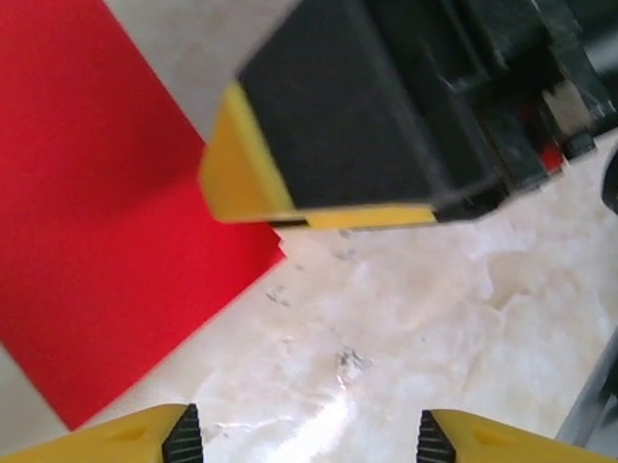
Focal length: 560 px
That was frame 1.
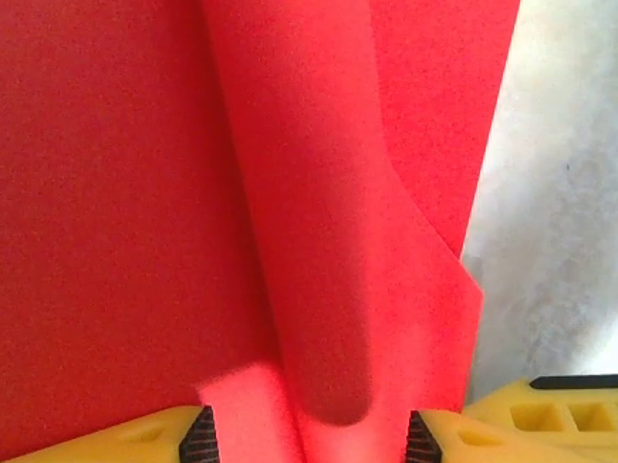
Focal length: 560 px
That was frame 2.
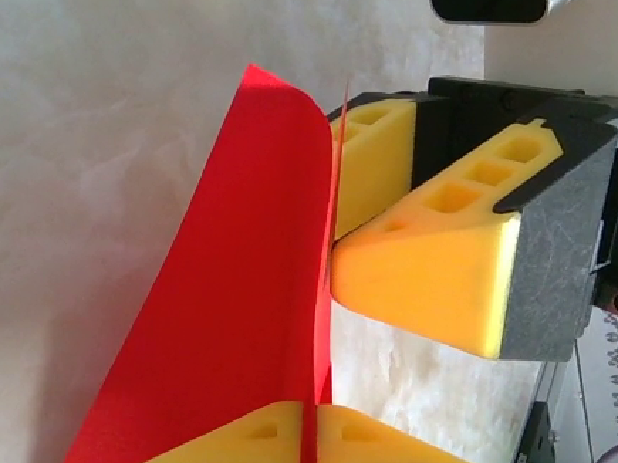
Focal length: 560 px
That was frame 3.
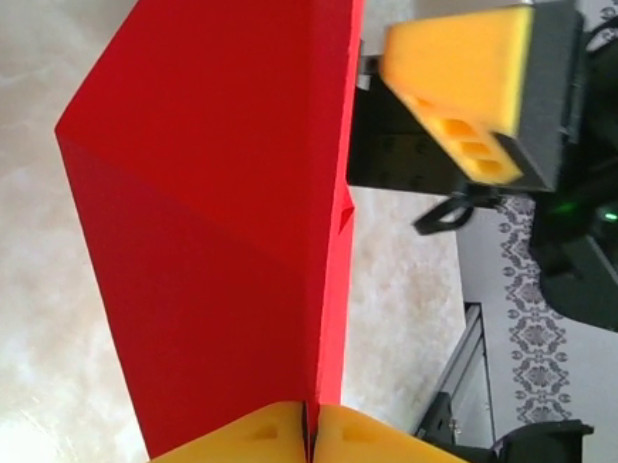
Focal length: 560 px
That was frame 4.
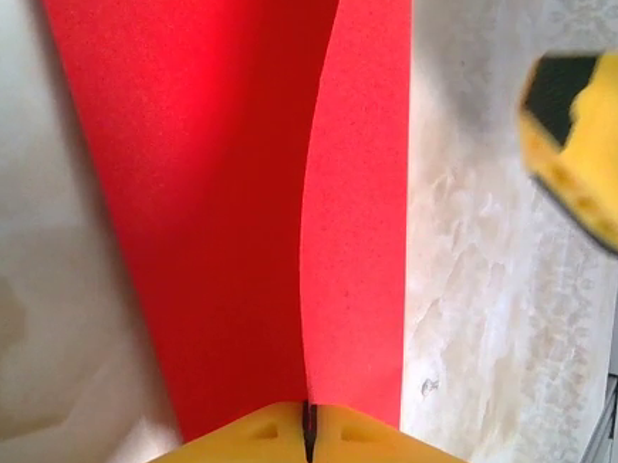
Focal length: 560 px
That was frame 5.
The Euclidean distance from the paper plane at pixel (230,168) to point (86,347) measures 1.4 inches.
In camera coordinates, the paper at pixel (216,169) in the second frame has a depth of 3.2 inches.
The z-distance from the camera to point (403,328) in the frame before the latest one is 19.3 inches.
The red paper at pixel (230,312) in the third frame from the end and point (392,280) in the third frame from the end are 1.7 inches apart.
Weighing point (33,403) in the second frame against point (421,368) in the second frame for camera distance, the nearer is point (33,403) in the second frame.
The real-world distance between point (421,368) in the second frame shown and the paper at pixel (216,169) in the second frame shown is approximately 2.8 inches.
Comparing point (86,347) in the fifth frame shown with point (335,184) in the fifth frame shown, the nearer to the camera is point (86,347) in the fifth frame shown.
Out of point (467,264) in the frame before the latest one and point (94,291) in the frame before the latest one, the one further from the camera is point (467,264) in the frame before the latest one.
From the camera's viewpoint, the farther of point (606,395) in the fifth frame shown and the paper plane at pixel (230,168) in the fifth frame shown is point (606,395) in the fifth frame shown.
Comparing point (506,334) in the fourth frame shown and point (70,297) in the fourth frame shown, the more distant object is point (506,334) in the fourth frame shown.
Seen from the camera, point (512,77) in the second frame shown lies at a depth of 5.0 inches.
